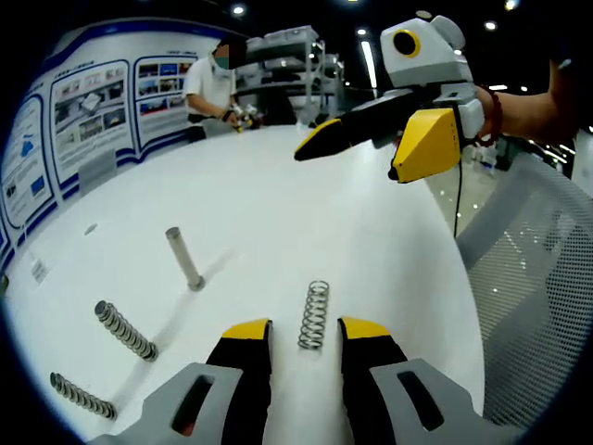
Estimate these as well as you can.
Operator: What distance is the point at <381, 224> from the camera at? (Unit: cm) Digits only.
Robot: 23.1
Operator: Can you tell me which is farther away, the point at <146, 226> or the point at <356, 297>?
Robot: point at <146, 226>
Operator: Quick sanity check: the point at <348, 212> more than 20 centimetres out from the camera? (Y/N)
Robot: Y.
Operator: Camera-to-point at <198, 96> range? (Unit: cm) Digits only.
Robot: 96.9
Operator: How much deeper does the point at <424, 188> sit in the image than the point at <349, 200>? (Unit: cm) Digits only.
Robot: 5.5
Operator: Report the point-to-point distance between the point at <349, 200> and the point at <198, 96>. (Unit: cm) Digits only.
Robot: 131.8
